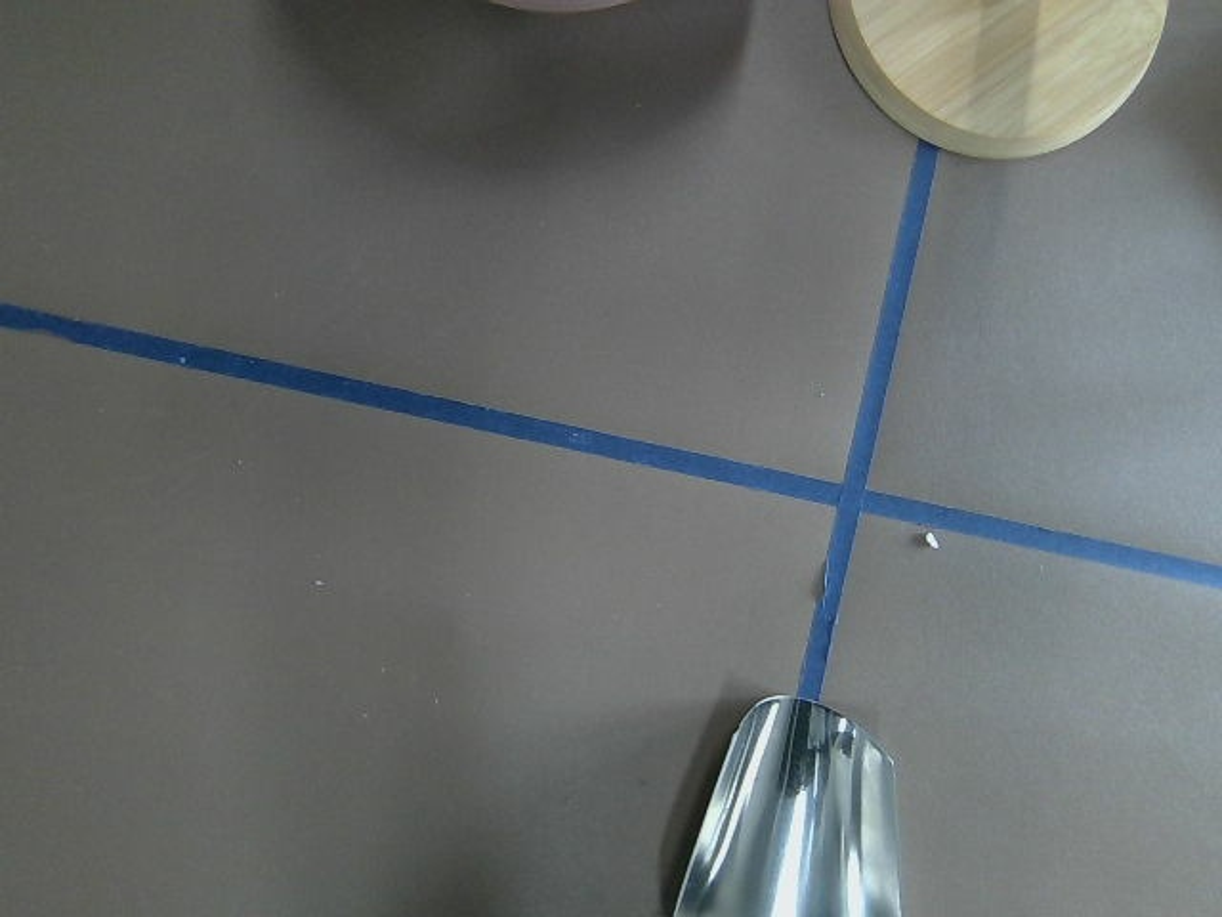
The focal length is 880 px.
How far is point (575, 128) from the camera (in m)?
0.375
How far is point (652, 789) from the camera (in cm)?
37.8
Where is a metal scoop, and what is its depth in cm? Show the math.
Location: (795, 841)
Endpoints: (709, 807), (894, 807)
Size in the image = 894 - 709 = 185 px
Real size ≈ 7.9 cm
Depth = focal length × real size / size in the image = 880 × 7.9 / 185 = 37.6 cm
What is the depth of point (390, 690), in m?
0.371
